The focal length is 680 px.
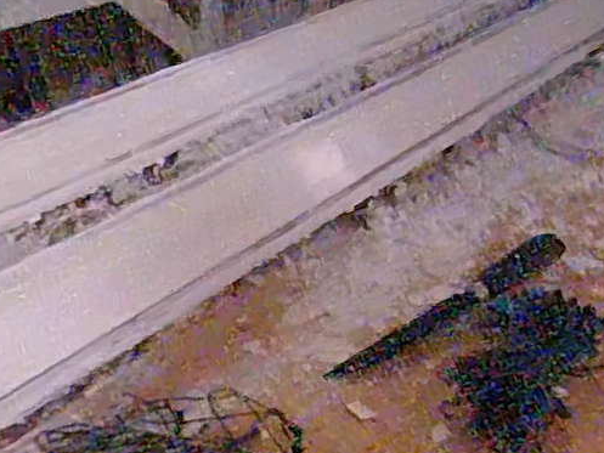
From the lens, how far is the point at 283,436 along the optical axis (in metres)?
0.448

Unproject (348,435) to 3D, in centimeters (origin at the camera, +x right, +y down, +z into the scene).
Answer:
(3.1, 14.1, 45.8)

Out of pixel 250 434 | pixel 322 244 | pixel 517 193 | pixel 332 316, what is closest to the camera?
pixel 250 434

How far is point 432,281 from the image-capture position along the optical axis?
59.0 centimetres

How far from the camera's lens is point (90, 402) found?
0.473m

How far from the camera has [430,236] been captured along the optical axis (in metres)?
0.648

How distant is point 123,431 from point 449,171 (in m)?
0.442

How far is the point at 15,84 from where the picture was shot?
48.26 inches

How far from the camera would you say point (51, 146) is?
0.688 metres

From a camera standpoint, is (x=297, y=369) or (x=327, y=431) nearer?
(x=327, y=431)

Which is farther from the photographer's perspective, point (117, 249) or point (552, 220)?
point (552, 220)

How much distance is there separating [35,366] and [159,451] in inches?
4.76

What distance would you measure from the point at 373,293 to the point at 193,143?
25.1 centimetres

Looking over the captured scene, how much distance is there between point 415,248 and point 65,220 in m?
0.320

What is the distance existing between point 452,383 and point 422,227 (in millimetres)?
202

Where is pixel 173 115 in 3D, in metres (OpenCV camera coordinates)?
(-0.145, -0.124, 0.762)

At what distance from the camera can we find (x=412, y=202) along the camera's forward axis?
68.1cm

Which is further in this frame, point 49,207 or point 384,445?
point 49,207

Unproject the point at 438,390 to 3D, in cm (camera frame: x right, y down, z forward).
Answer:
(9.7, 11.7, 48.6)

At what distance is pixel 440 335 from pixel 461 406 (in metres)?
0.071

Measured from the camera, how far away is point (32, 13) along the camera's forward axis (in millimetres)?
1437

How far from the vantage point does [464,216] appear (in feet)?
2.200

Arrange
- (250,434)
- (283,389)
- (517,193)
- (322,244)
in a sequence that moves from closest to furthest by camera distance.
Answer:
(250,434), (283,389), (322,244), (517,193)
